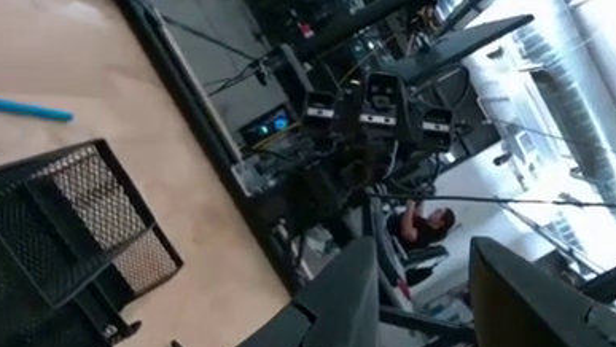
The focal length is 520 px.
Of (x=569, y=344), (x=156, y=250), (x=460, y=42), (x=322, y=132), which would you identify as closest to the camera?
(x=569, y=344)

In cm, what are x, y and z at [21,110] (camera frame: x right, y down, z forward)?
(-21.1, -4.7, 41.1)

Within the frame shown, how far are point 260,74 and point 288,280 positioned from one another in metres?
0.69

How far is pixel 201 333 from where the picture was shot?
1.574 ft

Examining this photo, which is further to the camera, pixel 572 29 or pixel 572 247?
pixel 572 247

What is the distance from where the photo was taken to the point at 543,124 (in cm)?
470.6

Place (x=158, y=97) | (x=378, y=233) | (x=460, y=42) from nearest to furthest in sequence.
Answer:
(x=158, y=97) → (x=460, y=42) → (x=378, y=233)

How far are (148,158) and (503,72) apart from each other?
488.7 centimetres

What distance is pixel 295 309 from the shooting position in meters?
0.07

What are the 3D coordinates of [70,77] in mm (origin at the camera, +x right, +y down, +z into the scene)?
(-220, -91, 513)

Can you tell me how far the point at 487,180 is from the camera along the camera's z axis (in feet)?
15.98

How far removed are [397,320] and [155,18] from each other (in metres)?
0.57

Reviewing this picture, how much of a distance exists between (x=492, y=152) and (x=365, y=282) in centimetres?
509.7

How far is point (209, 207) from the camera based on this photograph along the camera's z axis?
0.66 metres

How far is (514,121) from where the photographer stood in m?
4.81

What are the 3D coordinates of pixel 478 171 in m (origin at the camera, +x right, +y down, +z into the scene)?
(1.669, -0.023, 4.882)

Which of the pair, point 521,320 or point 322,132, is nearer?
point 521,320

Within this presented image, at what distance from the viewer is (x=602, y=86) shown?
163.87 inches

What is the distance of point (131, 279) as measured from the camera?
1.317 ft

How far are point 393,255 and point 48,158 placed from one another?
4.097ft

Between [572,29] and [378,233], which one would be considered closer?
[378,233]

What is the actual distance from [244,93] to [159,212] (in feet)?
12.36

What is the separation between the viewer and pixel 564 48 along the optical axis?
13.715 feet
